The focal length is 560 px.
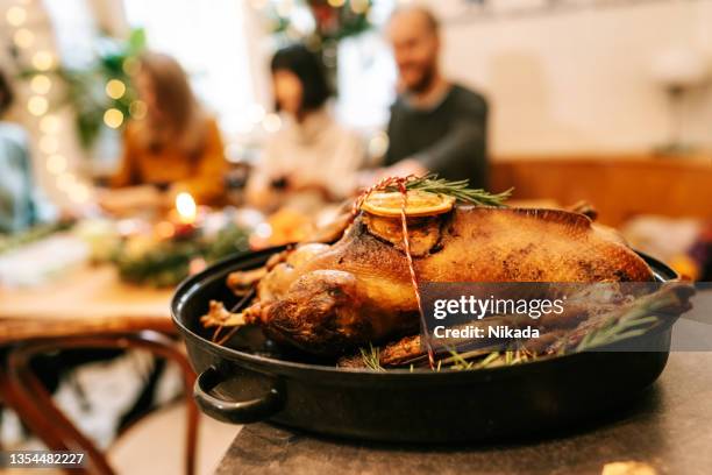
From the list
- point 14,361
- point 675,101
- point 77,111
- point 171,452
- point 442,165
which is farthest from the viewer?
point 77,111

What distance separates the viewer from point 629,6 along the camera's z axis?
292 cm

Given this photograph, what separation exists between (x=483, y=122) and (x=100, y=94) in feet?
9.45

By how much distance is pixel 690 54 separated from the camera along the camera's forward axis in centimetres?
271

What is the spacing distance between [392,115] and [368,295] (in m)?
2.47

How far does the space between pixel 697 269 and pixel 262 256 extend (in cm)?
180

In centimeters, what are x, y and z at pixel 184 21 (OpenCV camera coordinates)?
(-134, -168, 439)

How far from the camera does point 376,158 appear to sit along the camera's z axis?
11.6 ft

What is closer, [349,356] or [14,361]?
[349,356]

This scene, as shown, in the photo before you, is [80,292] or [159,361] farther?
[159,361]

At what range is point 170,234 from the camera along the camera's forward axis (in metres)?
1.72

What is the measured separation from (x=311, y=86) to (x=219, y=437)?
159 cm

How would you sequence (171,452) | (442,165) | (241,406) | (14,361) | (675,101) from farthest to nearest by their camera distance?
(675,101) > (442,165) > (171,452) > (14,361) > (241,406)

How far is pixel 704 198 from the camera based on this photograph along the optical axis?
251 centimetres

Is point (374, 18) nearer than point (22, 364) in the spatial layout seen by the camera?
No

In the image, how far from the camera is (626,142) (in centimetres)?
313

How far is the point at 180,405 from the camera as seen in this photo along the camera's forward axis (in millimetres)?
2170

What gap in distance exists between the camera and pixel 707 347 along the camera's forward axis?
0.67 m

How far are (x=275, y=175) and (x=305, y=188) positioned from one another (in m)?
0.14

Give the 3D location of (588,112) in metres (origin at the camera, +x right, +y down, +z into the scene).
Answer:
(1.30, -0.70, 3.17)

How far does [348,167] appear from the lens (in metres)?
2.67

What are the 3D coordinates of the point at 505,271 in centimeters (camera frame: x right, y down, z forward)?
(16, 4, 59)

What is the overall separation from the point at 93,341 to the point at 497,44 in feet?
8.83
